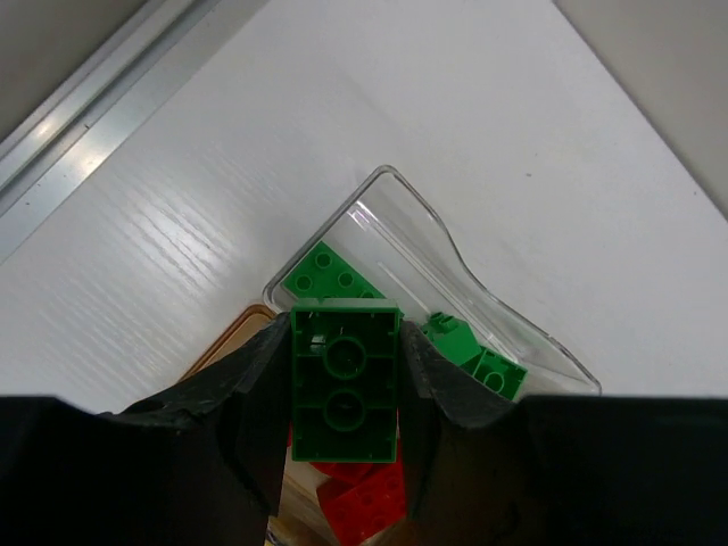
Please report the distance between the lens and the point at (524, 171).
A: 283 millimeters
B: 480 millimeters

A

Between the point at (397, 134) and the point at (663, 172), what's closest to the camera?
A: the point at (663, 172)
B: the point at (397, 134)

B

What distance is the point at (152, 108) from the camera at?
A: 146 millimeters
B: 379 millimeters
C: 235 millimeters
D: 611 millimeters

C

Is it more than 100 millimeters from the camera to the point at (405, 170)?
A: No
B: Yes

B

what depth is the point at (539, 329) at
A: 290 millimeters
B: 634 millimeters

A

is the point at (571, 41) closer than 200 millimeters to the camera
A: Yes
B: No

B

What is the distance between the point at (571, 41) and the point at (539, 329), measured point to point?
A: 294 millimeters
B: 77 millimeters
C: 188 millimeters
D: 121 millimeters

C

